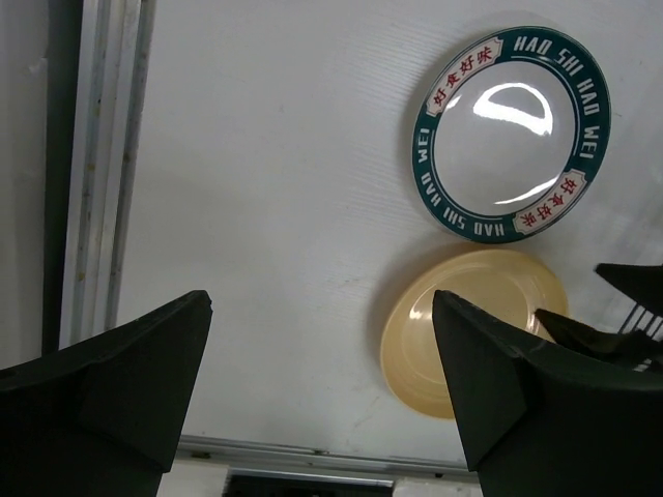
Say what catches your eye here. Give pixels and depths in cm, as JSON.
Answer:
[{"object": "white plate", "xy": [513, 128], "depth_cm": 34.7}]

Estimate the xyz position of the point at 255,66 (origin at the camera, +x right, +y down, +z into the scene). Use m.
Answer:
(-0.060, -0.142, 0.306)

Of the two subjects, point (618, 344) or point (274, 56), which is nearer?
point (618, 344)

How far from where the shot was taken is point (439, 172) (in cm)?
35.0

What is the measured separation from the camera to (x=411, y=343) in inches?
16.12

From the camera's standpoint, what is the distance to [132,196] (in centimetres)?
32.7

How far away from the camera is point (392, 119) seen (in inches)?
13.17

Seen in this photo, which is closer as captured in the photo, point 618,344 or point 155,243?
point 618,344

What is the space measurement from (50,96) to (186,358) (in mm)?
319

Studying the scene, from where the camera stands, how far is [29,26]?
298 millimetres

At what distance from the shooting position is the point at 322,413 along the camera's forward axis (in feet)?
1.44

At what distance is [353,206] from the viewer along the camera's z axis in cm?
35.8

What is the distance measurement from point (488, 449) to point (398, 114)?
0.29m

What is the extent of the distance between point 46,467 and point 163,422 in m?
0.04

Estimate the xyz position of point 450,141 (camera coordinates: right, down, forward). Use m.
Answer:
(0.098, -0.096, 0.343)

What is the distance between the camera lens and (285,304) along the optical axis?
0.38 m

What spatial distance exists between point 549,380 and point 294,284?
318 millimetres

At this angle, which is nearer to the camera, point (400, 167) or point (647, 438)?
point (647, 438)
